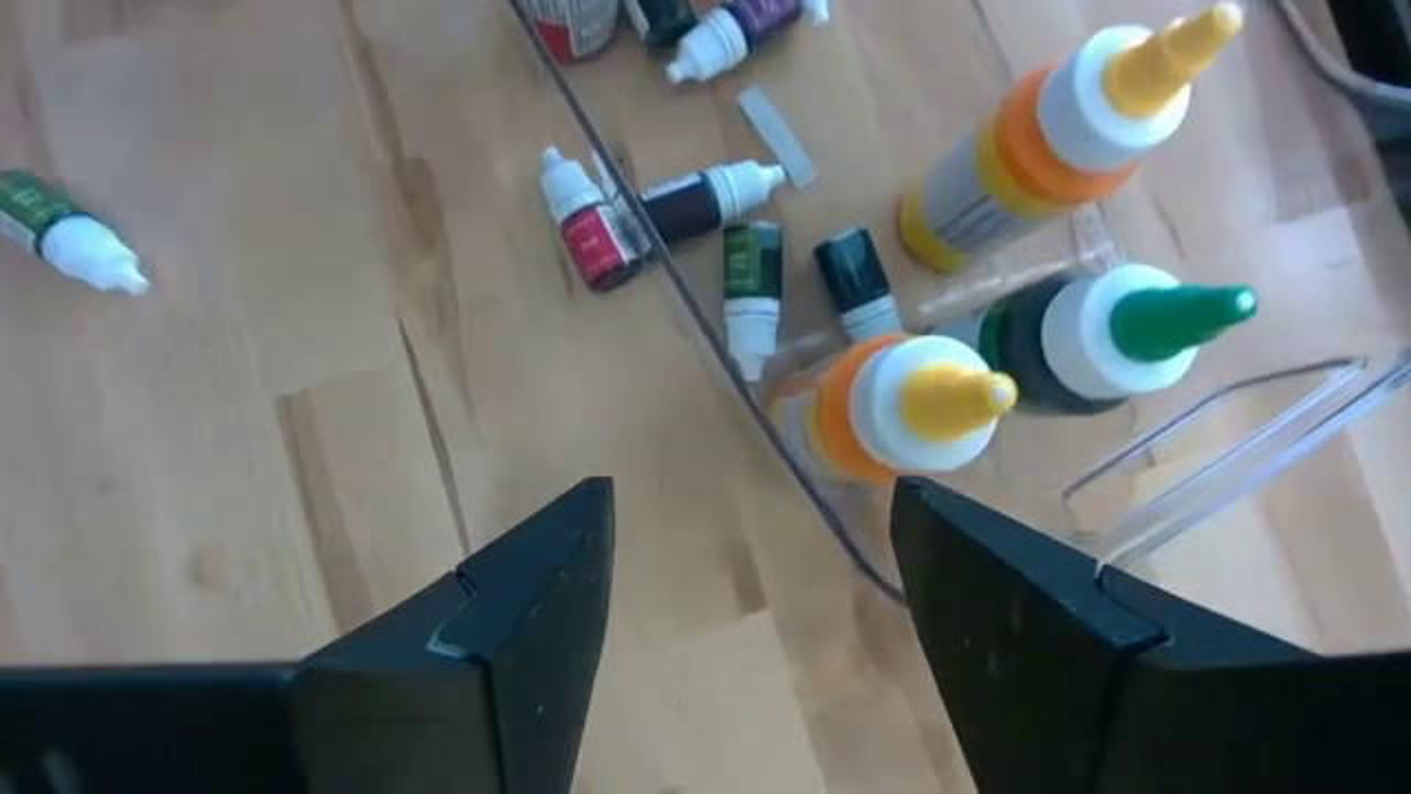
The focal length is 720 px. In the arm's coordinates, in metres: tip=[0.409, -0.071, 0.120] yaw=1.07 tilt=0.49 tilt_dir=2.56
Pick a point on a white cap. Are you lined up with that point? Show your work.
White cap: pixel (752, 334)
Going straight down, the gripper lands at: (718, 502)
Error right in the image ≈ 0.010 m
Error up in the image ≈ 0.052 m
Image right, in the arm's axes = (cos(yaw), sin(yaw)) = (cos(1.07), sin(1.07)) = (0.480, 0.877)
Image up, in the arm's axes = (-sin(yaw), cos(yaw)) = (-0.877, 0.480)
Move = error right · image right + error up · image up = 0.010 · (0.480, 0.877) + 0.052 · (-0.877, 0.480) = (-0.041, 0.034) m
New position = tip + move = (0.409, -0.071) + (-0.041, 0.034) = (0.368, -0.037) m
Length of the move = √((-0.041)² + 0.034²) = 0.053 m
Lined up (within 0.02 m)? 0.053 ≥ 0.02, so no
